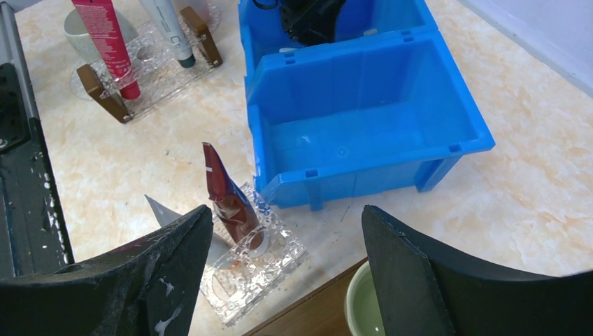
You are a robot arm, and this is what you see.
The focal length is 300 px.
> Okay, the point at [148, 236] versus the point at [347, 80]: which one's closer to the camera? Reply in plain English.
I'd say the point at [148, 236].
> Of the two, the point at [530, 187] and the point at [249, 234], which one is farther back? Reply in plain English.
the point at [530, 187]
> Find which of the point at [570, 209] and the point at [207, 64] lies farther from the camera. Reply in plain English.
The point at [207, 64], by depth.
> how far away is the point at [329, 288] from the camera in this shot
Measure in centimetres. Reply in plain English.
32.0 cm, roughly.
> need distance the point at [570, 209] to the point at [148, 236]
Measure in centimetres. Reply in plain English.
It comes to 44.8 cm.
